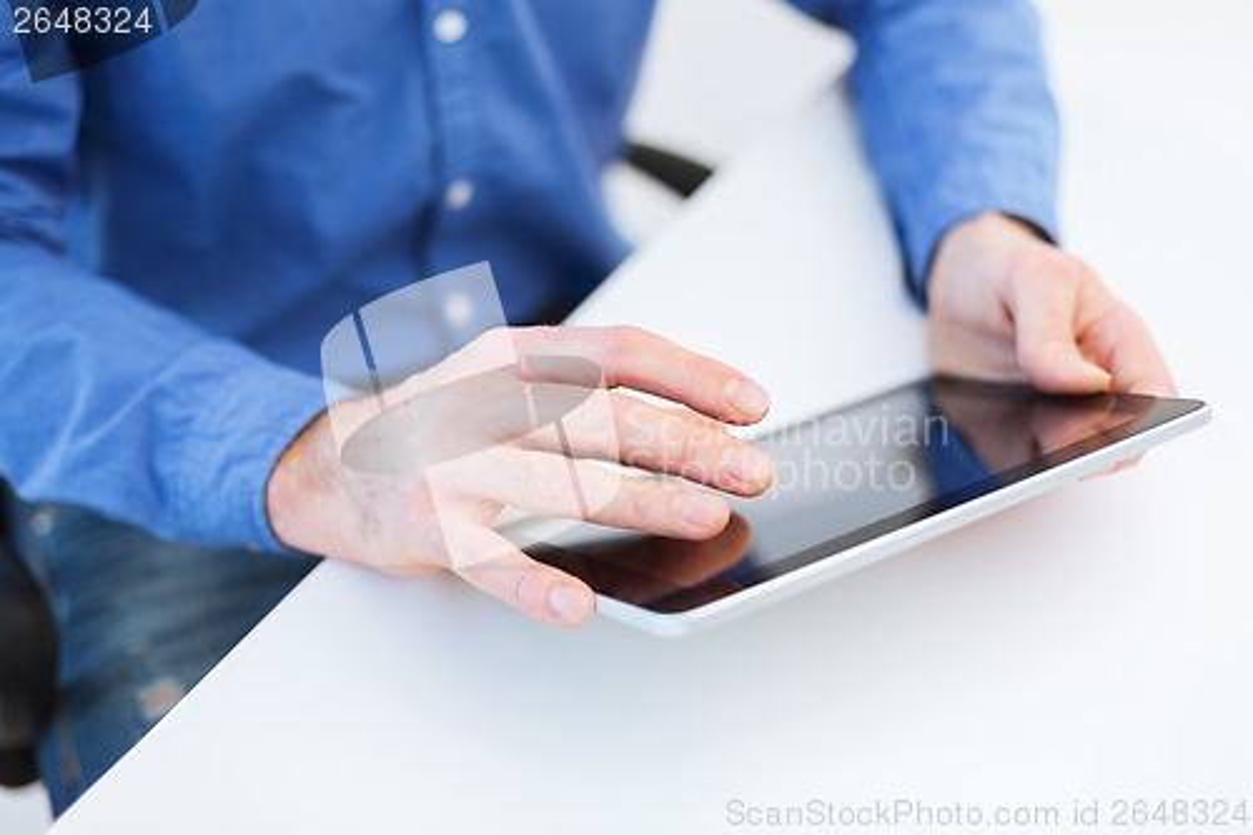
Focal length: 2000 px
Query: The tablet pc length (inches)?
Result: 8.7
